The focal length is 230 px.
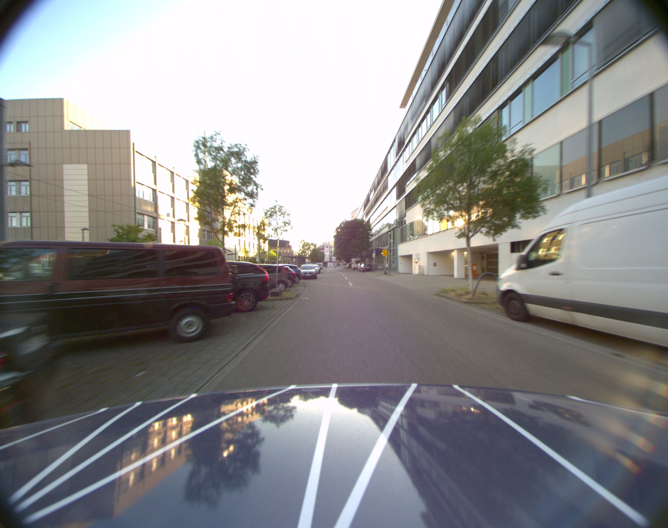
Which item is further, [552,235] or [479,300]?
[479,300]

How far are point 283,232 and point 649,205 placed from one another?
66.7ft

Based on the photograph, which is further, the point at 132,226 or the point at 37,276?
the point at 132,226

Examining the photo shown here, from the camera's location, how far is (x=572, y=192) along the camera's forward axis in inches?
359

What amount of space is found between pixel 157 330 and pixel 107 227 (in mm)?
43330

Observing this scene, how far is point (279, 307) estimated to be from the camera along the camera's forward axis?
30.8 ft

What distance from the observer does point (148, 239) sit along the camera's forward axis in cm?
3158

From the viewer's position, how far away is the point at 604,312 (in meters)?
3.64

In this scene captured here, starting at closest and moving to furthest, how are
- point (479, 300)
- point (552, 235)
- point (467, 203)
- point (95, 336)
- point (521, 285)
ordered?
point (95, 336)
point (552, 235)
point (521, 285)
point (467, 203)
point (479, 300)

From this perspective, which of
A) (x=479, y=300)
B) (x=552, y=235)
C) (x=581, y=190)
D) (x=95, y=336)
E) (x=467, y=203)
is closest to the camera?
(x=95, y=336)

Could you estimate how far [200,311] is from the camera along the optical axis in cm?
469

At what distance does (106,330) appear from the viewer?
12.8ft

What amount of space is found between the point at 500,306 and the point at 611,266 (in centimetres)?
266

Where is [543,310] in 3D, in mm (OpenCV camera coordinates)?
(4195, 885, 4736)

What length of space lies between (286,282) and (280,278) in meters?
0.37

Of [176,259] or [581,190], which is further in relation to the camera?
[581,190]

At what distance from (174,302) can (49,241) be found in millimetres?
49697

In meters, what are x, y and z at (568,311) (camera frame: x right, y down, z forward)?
(4.19, 0.81, 4.21)

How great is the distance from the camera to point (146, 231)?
3722cm

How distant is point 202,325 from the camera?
4712 millimetres

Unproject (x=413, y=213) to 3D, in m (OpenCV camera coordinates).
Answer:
(9.17, -6.26, 27.52)

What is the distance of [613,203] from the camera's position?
3.67 meters

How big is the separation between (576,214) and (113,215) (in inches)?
1903
